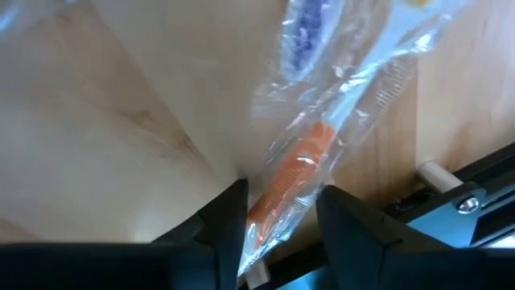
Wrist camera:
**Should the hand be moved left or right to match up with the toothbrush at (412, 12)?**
Right

